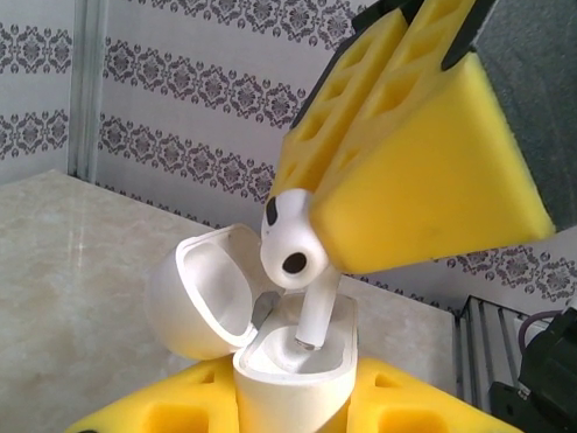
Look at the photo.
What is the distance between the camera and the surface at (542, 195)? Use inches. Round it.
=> ~3 in
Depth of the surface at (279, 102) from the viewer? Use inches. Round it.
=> ~29 in
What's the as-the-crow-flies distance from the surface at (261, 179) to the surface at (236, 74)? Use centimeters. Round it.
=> ~17 cm
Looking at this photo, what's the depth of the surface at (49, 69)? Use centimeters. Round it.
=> ~75 cm
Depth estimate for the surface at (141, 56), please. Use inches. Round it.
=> ~31 in
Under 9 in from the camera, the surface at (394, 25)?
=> yep
